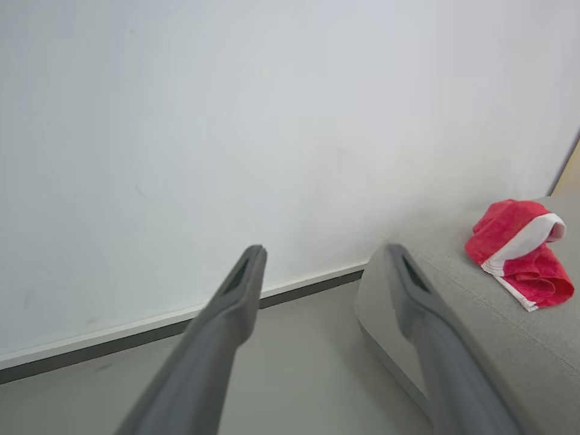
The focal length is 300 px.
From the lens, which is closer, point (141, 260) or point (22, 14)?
point (22, 14)

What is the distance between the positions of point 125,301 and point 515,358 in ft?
2.339

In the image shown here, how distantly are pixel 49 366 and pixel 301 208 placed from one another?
0.629 meters

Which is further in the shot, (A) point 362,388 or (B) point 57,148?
(A) point 362,388

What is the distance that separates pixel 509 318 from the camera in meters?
0.400

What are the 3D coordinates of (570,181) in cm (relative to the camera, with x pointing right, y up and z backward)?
(128.5, 17.0, -120.5)

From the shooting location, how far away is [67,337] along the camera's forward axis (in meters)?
0.611

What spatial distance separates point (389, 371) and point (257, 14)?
746 millimetres

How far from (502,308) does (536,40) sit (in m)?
0.916

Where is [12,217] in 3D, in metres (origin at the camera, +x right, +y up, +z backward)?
(-0.436, -0.001, -0.486)

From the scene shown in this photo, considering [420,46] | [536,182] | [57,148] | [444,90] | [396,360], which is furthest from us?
[536,182]

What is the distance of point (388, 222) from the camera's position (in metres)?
0.917

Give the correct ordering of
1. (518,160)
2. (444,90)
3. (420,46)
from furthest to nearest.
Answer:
(518,160)
(444,90)
(420,46)

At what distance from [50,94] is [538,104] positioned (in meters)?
1.392

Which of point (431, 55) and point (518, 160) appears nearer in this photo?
point (431, 55)

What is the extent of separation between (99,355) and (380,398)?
24.44 inches

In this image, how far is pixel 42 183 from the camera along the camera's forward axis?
48.6 cm

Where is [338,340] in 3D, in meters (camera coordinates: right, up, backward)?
(0.126, -0.322, -0.747)

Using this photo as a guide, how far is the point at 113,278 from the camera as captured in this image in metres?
0.605

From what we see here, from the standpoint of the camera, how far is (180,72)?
0.502 meters

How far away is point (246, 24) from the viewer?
0.511 metres

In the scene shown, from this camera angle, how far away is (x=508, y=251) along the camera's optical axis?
0.429 metres

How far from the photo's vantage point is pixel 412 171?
857mm
